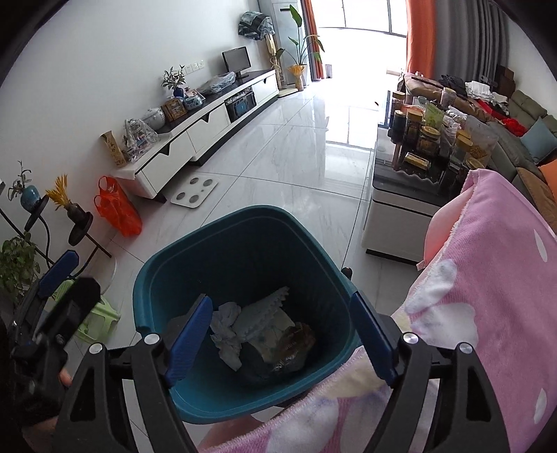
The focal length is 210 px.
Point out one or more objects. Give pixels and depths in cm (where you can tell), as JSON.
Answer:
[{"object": "pink blanket", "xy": [494, 278]}, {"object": "green stool", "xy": [94, 317]}, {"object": "gold foil bag", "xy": [296, 339], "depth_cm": 28.8}, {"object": "white textured sheet", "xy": [268, 313], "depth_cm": 32.0}, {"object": "teal trash bin", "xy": [167, 265], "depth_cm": 22.8}]

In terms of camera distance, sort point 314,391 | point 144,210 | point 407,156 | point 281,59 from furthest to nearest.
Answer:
1. point 281,59
2. point 144,210
3. point 407,156
4. point 314,391

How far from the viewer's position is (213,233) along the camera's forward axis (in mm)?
243

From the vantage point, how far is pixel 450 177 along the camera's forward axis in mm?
599

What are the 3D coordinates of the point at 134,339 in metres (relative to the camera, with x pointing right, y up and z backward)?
(-0.753, -0.503, -0.826)

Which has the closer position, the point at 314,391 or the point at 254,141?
the point at 314,391

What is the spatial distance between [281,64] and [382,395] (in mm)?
3302

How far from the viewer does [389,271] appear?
0.85 meters

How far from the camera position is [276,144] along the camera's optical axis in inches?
64.23

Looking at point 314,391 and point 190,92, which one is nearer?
point 314,391

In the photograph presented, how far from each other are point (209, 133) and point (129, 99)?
0.77 metres

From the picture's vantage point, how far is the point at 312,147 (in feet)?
5.08

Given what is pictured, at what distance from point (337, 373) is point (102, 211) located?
1.46 metres

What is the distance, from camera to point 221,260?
267mm

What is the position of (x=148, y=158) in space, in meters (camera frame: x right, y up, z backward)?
(-0.854, 0.539, -1.116)

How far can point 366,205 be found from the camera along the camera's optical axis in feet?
3.73

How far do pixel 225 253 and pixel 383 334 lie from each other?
0.726 ft

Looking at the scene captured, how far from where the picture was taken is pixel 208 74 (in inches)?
64.08
